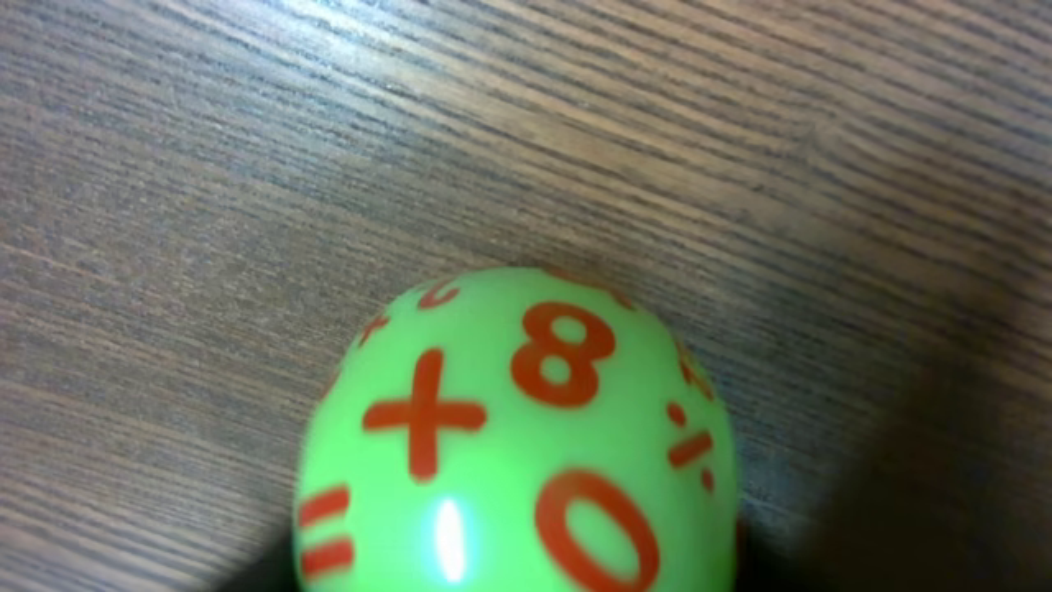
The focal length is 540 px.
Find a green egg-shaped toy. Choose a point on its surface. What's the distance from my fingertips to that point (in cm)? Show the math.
Where the fingertips would meet: at (523, 486), depth ≈ 9.5 cm
Green egg-shaped toy: at (516, 466), depth ≈ 5.4 cm
Forward = object depth − fingertip depth = 5.4 − 9.5 = -4.1 cm
Right of the fingertips ≈ 0.0 cm
Down from the fingertips ≈ -1.7 cm
Straight-line distance = √(forward² + right² + down²) = √((-4.1)² + 0.0² + (-1.7)²) = 4.4 cm
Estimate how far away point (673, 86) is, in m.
0.09
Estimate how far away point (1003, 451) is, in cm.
11.0
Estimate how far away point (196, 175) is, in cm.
10.5
